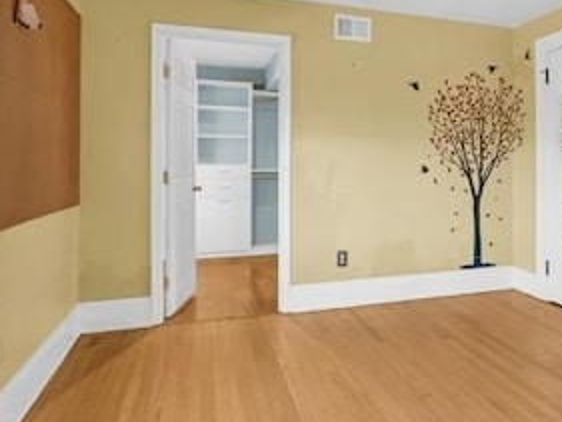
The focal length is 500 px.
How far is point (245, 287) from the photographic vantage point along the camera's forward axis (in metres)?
4.84

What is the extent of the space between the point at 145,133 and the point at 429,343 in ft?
7.74

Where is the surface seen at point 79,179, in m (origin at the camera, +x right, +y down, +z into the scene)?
(-1.21, -0.23, 3.66)

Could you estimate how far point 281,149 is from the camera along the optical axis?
12.5 feet

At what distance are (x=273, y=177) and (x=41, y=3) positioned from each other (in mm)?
4018

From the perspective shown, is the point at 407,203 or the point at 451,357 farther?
the point at 407,203

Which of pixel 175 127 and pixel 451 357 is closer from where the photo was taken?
pixel 451 357

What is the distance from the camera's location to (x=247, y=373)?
2914 mm

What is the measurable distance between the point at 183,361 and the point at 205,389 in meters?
0.43

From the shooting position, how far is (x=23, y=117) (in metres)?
2.60

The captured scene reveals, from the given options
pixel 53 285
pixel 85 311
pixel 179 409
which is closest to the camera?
pixel 179 409

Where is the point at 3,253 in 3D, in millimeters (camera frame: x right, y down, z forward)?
(-1053, 147, 2422)

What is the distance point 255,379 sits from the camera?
283cm

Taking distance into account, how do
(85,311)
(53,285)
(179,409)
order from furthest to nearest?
(85,311) → (53,285) → (179,409)

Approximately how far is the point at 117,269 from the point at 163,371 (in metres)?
0.99

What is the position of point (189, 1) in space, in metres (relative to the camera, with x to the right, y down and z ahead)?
(-0.59, -1.48, 3.65)

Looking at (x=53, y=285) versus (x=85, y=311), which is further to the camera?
(x=85, y=311)

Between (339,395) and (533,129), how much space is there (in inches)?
106

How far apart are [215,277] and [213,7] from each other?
2667mm

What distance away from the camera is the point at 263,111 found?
21.6ft

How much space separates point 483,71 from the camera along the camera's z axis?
3948 millimetres

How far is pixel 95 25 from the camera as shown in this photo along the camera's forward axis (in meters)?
3.63

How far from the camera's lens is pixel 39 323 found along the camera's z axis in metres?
2.93
